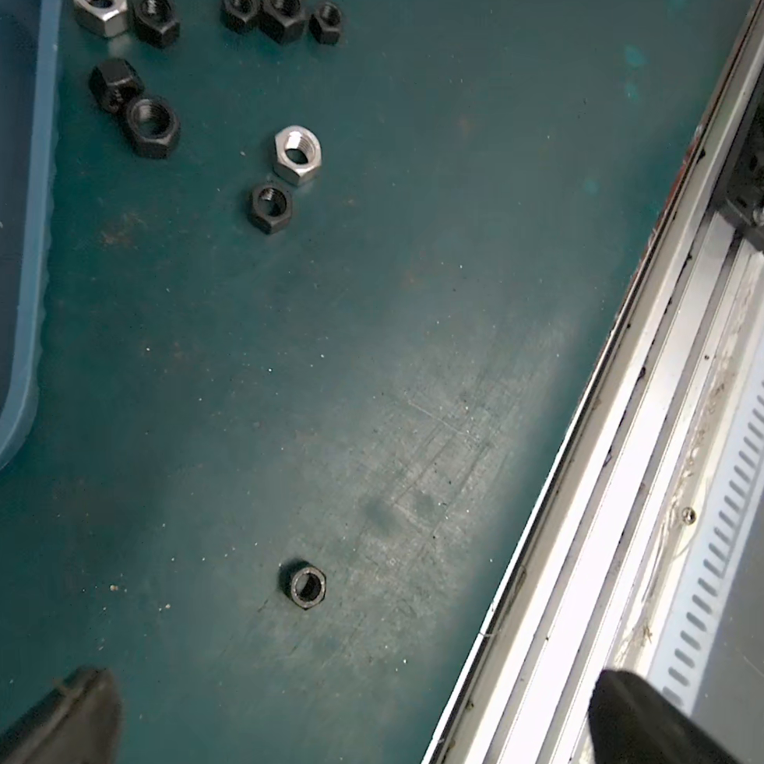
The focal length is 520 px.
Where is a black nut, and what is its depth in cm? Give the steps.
Position in the image: (153, 124)
Endpoints: (151, 96), (151, 157)
Apparent size = 157 - 96 = 61 px
Actual size ≈ 2.7 cm
Distance = focal length × actual size / apparent size = 520 × 2.7 / 61 = 23.0 cm
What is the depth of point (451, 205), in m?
0.305
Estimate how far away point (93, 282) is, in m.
0.238
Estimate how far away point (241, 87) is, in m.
0.274
